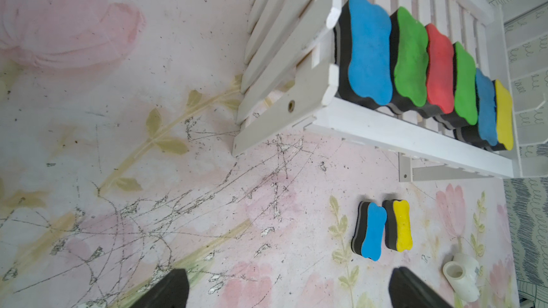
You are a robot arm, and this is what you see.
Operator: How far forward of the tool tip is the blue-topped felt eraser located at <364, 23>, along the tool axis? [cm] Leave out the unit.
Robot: 10
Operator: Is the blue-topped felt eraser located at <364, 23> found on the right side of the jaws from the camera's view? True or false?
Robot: true
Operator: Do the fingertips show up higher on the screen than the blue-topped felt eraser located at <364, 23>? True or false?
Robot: false
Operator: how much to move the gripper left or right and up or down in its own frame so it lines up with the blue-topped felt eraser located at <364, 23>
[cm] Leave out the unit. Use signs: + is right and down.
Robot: 5, -10
